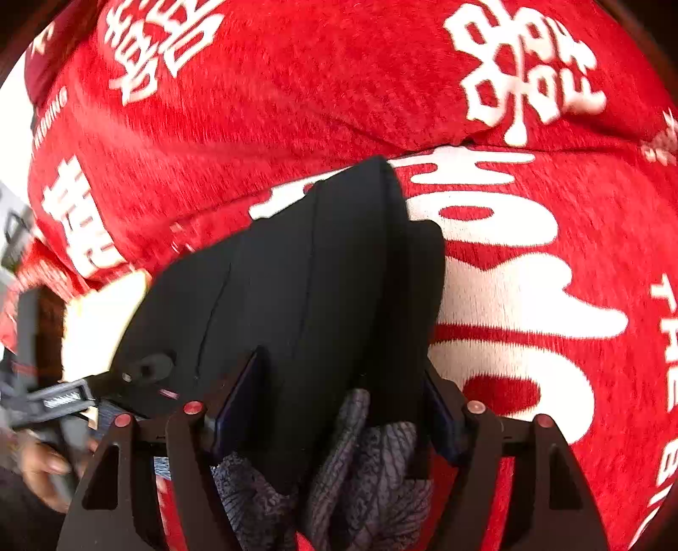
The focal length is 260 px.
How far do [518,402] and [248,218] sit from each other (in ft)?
1.078

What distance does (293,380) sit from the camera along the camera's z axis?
0.329ft

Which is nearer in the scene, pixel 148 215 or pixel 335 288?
pixel 335 288

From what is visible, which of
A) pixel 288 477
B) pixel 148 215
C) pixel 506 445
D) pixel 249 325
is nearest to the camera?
pixel 506 445

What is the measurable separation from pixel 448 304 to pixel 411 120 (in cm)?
18.7

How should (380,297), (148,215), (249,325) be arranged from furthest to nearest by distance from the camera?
(148,215)
(249,325)
(380,297)

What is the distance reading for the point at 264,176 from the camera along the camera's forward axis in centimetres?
29.0

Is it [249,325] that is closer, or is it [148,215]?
[249,325]

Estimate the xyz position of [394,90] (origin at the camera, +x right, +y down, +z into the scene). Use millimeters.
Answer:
(56, -183, 185)

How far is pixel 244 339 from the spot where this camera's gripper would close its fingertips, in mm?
49

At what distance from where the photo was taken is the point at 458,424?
0.221ft

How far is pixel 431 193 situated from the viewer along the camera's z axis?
8.42 inches

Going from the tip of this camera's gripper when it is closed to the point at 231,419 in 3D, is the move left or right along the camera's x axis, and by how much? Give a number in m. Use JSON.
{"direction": "left", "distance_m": 0.035}

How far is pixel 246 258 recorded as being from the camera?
0.160m

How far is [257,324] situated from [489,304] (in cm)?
13.4

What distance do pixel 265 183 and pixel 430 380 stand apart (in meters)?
0.294

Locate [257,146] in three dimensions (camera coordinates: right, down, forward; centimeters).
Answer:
(-8.4, -15.7, 25.0)

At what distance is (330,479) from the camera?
7.5 centimetres

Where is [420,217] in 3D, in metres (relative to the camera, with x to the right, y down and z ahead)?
(0.072, -0.058, 0.201)

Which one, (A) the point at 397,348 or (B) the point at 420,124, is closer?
(A) the point at 397,348

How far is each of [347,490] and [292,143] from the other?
0.289m

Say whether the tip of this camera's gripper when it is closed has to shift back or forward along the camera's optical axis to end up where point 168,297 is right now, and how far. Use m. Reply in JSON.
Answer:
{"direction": "forward", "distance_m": 0.067}

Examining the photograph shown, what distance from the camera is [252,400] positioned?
95 millimetres

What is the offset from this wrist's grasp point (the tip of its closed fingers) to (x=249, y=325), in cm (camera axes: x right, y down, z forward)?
(-4.5, -1.7, 0.3)

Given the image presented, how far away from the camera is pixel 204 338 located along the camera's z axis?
6.20 inches

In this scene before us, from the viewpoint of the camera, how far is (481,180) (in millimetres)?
198

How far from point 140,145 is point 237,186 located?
18.0cm
